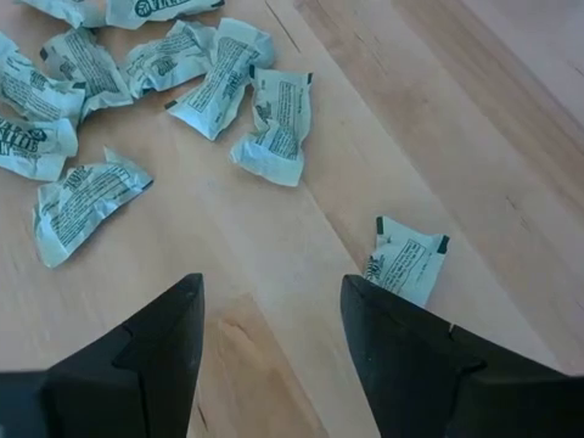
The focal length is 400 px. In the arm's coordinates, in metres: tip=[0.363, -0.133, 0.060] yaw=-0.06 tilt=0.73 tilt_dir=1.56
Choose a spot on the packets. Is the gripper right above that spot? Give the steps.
Packets: at (74, 203)
Spot straight below the gripper: (270, 319)
Offset right in the image ~ -0.079 m
Offset up in the image ~ 0.045 m
Image right, in the arm's axes = (cos(yaw), sin(yaw)) = (cos(-0.06), sin(-0.06)) = (0.998, -0.060)
Image up, in the arm's axes = (-sin(yaw), cos(yaw)) = (0.060, 0.998)
Move = offset right * image right + offset up * image up = -0.079 * (0.998, -0.060) + 0.045 * (0.060, 0.998) = (-0.076, 0.050) m
Target = tip + move = (0.363, -0.133) + (-0.076, 0.050) = (0.287, -0.083) m
Distance to move = sqrt((-0.076)**2 + 0.050**2) = 0.091 m
Lined up (within 0.02 m)? 0.091 >= 0.02, so no
